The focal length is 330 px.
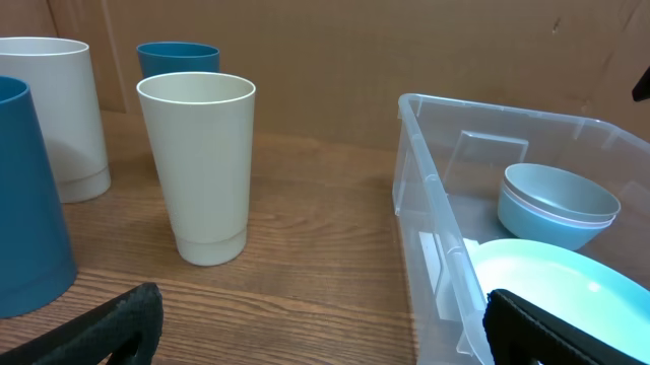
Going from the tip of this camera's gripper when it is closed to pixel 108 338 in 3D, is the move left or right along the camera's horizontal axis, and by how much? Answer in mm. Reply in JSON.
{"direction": "left", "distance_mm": 47}

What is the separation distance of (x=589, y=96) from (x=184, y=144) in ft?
2.041

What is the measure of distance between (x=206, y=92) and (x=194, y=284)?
0.176m

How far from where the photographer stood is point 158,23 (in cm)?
54.3

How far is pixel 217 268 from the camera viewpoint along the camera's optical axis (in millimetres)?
320

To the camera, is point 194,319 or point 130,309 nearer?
point 130,309

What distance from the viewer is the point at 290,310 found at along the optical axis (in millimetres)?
287

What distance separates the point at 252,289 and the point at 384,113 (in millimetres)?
397

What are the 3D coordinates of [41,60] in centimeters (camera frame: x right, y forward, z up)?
(-25.8, 29.5, 11.2)

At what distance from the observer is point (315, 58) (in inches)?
21.51

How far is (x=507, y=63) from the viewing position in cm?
52.1

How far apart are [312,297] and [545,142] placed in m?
0.379

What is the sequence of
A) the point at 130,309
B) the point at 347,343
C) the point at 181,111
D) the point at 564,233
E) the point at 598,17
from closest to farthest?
the point at 130,309, the point at 181,111, the point at 347,343, the point at 564,233, the point at 598,17

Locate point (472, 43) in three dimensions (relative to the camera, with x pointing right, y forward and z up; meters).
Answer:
(0.228, 0.511, 0.219)

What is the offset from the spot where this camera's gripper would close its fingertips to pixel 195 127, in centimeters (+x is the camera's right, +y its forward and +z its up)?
(-9.3, 14.0, 7.4)

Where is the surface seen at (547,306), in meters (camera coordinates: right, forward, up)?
(0.201, 0.296, -0.112)

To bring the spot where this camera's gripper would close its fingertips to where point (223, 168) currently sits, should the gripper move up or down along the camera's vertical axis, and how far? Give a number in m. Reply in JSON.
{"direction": "up", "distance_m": 0.045}

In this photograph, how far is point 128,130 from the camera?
56.5 cm

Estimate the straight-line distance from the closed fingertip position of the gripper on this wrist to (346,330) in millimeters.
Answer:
203

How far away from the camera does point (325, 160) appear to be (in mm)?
546

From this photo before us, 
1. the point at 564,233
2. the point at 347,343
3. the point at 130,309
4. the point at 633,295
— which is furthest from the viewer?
the point at 564,233

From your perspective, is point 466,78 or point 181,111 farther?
point 466,78

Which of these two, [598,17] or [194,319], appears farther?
[598,17]

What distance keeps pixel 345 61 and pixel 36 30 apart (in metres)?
0.521

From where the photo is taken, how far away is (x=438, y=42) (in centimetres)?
51.5

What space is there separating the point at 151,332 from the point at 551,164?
20.32 inches

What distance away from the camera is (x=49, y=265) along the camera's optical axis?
258mm
